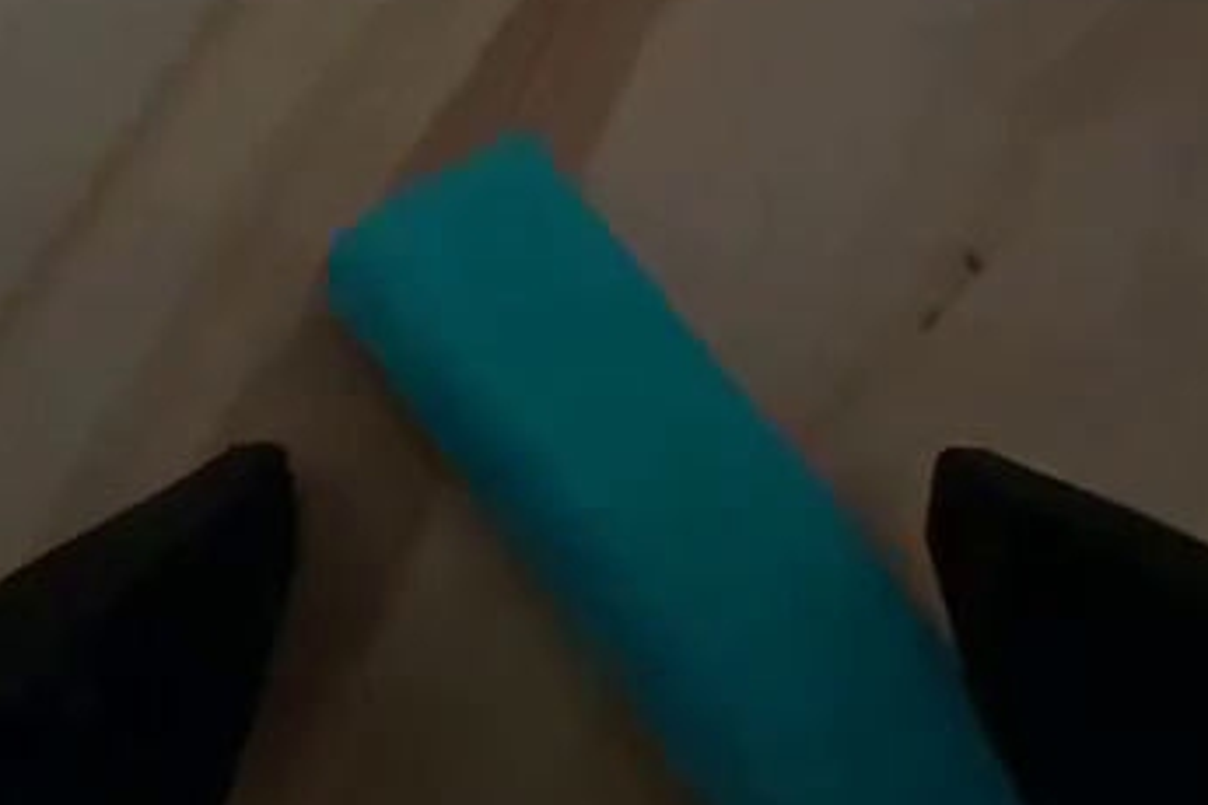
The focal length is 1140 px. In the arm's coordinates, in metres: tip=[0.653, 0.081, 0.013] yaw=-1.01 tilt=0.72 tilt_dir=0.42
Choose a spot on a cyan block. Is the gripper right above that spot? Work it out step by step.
Cyan block: pixel (674, 558)
Where the gripper would land: (609, 505)
Error right in the picture ~ 0.001 m
Error up in the picture ~ -0.008 m
Picture right, in the arm's axes = (cos(yaw), sin(yaw)) = (cos(-1.01), sin(-1.01)) = (0.532, -0.847)
Picture up, in the arm's axes = (-sin(yaw), cos(yaw)) = (0.847, 0.532)
Move = error right * picture right + error up * picture up = 0.001 * (0.532, -0.847) + (-0.008) * (0.847, 0.532) = (-0.006, -0.005) m
Goal = tip + move = (0.653, 0.081) + (-0.006, -0.005) = (0.647, 0.076) m
Distance to move = sqrt((-0.006)**2 + (-0.005)**2) = 0.008 m
Lined up (within 0.02 m)? 0.008 < 0.02, so yes
